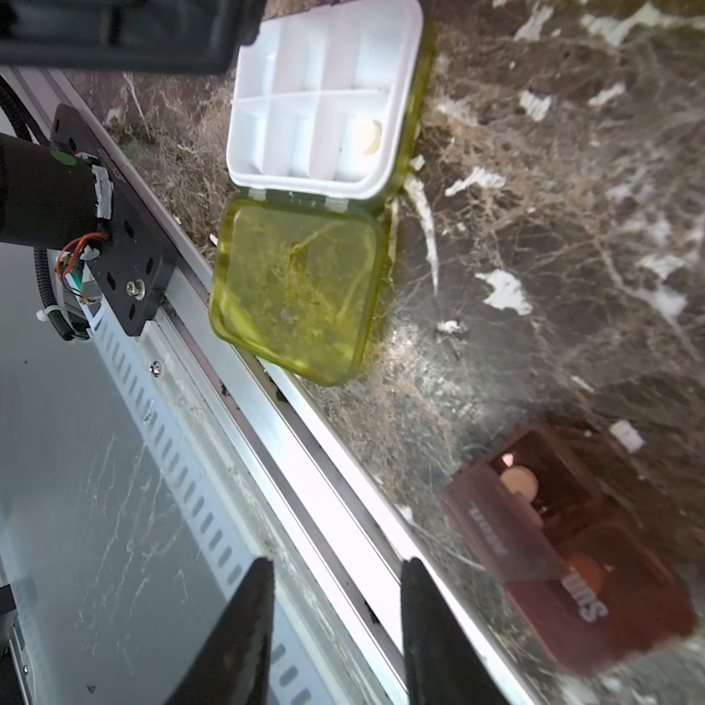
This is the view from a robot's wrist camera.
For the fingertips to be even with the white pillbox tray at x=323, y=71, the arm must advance 4.7 in.
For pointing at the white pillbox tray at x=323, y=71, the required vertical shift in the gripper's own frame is up.
